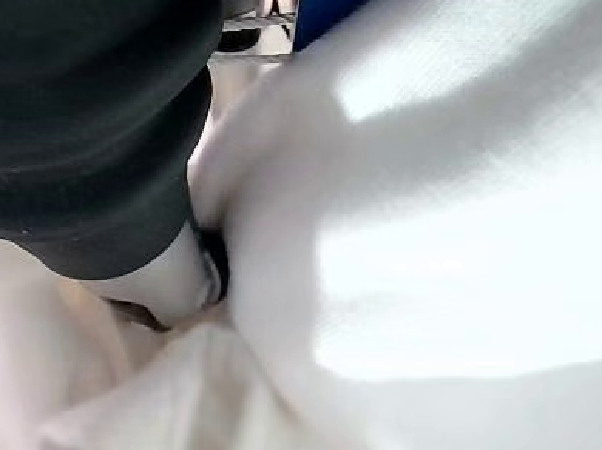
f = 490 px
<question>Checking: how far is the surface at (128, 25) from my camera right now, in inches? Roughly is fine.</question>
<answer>2 inches.</answer>
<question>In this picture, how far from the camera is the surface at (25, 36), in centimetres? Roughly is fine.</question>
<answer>5 centimetres.</answer>
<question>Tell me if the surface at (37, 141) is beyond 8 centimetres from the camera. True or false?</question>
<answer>False.</answer>
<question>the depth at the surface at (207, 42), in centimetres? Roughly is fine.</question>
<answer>6 centimetres.</answer>
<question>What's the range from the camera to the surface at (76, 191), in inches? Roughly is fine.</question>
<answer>2 inches.</answer>
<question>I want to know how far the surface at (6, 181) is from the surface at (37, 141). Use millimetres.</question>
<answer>9 millimetres.</answer>
